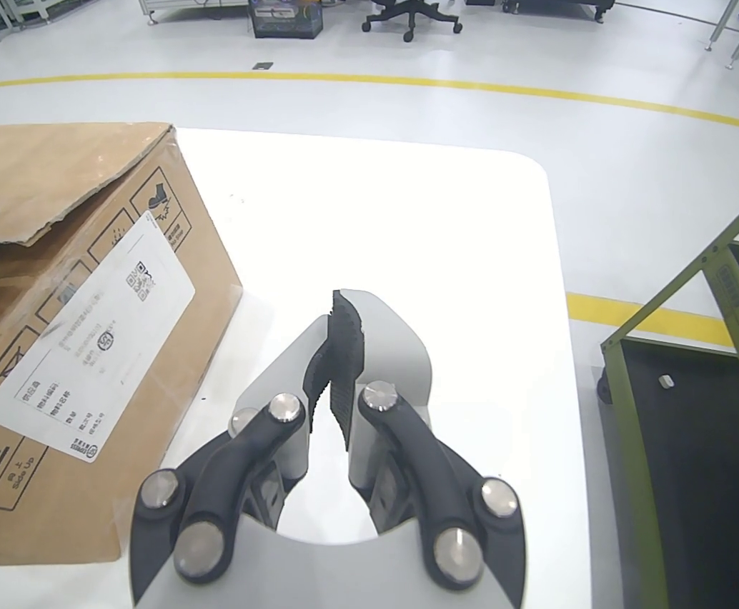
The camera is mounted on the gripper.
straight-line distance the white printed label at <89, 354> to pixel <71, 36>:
413.8 cm
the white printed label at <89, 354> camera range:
16.3 cm
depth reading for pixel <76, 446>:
15.9 cm
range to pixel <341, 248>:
36.8 cm
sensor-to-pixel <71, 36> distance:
258.4 cm
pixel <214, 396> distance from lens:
27.0 cm
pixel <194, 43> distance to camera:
233.5 cm
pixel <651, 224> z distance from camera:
129.9 cm
